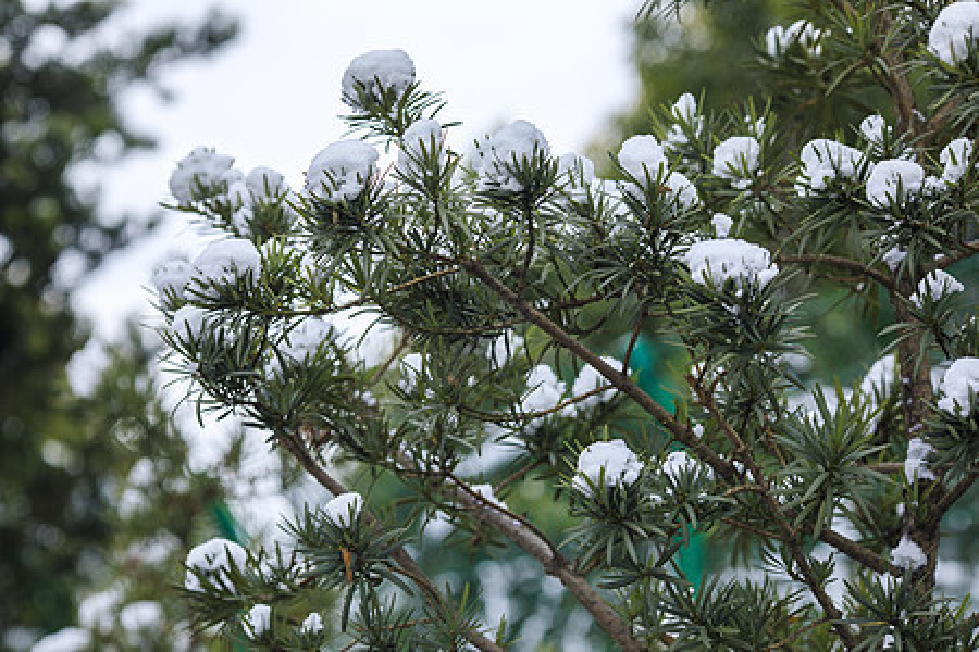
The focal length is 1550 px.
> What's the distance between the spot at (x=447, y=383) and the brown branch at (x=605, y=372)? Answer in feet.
0.6
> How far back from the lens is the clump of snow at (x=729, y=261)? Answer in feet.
4.5
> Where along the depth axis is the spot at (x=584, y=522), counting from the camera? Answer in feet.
4.7
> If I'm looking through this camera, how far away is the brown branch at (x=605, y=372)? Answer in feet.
5.0
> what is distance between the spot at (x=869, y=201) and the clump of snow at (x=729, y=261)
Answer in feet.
0.6
